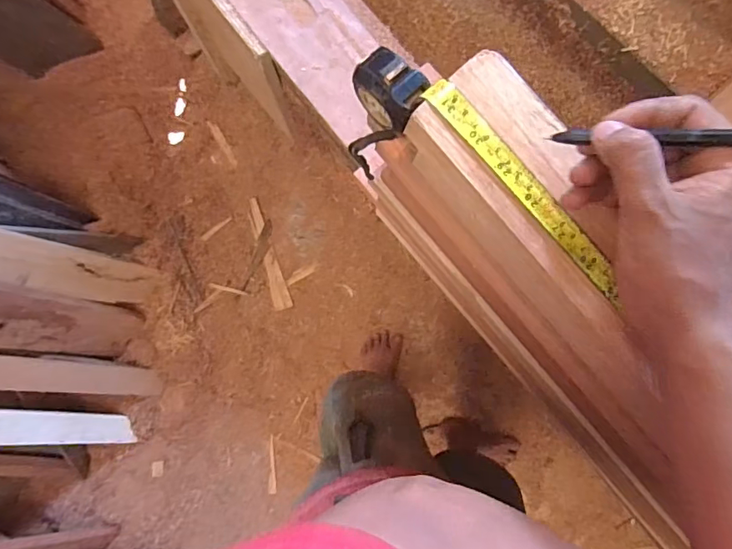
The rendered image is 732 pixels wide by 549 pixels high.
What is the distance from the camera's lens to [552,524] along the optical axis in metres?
1.36

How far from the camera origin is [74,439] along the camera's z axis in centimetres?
121.0

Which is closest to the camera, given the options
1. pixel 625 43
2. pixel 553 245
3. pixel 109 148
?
pixel 553 245

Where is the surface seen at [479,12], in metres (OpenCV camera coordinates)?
(0.238, -0.544, 1.000)

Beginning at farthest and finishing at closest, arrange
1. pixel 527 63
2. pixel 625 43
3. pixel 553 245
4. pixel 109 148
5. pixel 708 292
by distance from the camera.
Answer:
pixel 109 148
pixel 527 63
pixel 625 43
pixel 553 245
pixel 708 292

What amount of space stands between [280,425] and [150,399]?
1.055 ft

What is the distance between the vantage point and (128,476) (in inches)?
53.14

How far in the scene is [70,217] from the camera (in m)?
1.14

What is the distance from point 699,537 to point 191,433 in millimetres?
1265

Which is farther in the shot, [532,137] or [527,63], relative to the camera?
[527,63]

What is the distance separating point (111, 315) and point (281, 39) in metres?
0.81

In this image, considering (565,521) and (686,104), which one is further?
(565,521)

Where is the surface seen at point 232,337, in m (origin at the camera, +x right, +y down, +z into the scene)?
(-0.330, 0.157, 1.334)

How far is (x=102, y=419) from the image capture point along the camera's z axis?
1.26 m

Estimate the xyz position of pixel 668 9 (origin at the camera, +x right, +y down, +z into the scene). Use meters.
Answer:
(0.457, -0.400, 0.696)

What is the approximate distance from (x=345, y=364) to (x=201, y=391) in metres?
0.36

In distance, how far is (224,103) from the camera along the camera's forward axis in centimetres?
130.7

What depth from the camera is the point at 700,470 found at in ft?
0.81

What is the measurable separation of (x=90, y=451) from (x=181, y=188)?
667mm

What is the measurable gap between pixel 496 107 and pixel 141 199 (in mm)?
1164

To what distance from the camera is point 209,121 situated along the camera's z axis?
131.6 centimetres

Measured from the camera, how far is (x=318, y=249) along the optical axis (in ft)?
4.42

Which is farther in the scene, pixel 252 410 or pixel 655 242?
pixel 252 410
